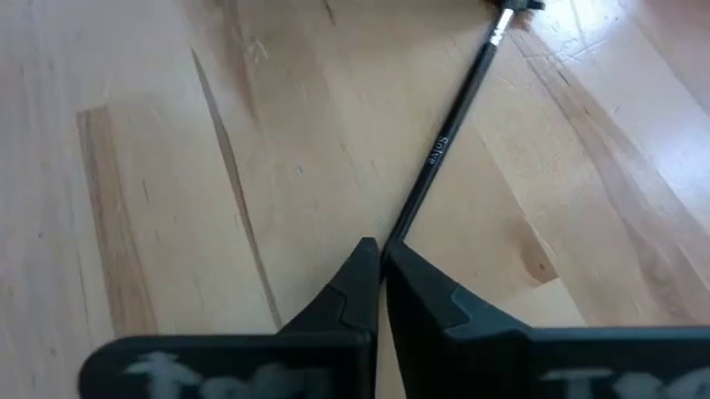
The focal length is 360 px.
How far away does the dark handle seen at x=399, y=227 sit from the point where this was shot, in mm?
I'd estimate 106 millimetres.
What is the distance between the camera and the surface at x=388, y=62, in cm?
Depth: 13.0 centimetres.
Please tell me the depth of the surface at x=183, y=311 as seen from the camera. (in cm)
That's 10.0 centimetres.
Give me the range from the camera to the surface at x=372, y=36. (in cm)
13.4 centimetres.
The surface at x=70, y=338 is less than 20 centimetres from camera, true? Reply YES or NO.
YES.
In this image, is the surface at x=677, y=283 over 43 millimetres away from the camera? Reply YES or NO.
YES.
